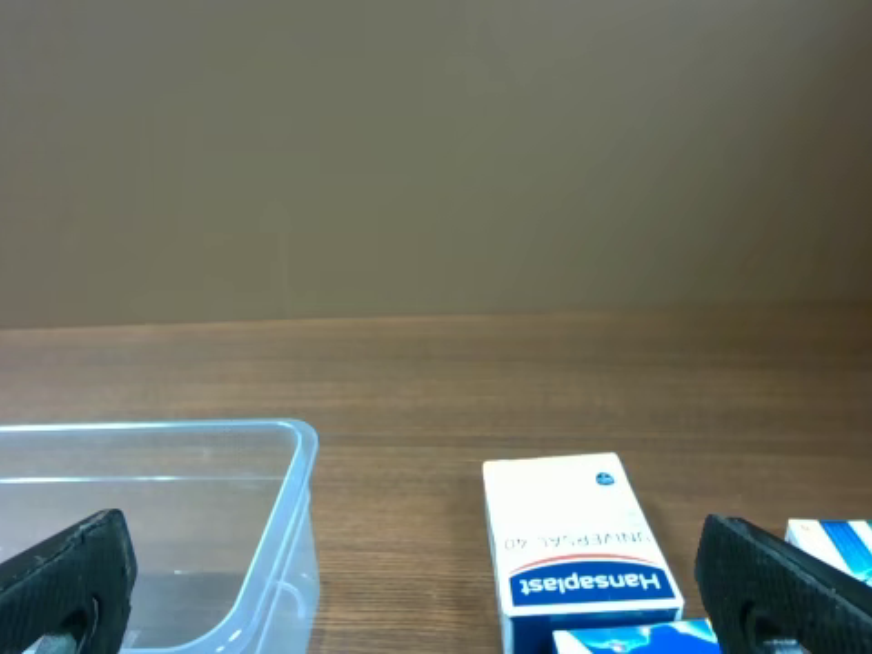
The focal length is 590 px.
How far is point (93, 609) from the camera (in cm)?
8.3
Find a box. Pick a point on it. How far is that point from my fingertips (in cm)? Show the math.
Where the fingertips would meet: pixel (429, 541), depth ≈ 9.5 cm
Box: pixel (578, 565), depth ≈ 27.8 cm
Forward = object depth - fingertip depth = 27.8 - 9.5 = 18.3 cm
Right of the fingertips ≈ 7.0 cm
Down from the fingertips ≈ 7.9 cm
Total distance = sqrt(forward^2 + right^2 + down^2) = sqrt(18.3^2 + 7.0^2 + 7.9^2) = 21.1 cm
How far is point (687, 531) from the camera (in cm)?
34.1
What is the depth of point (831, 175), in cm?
55.4
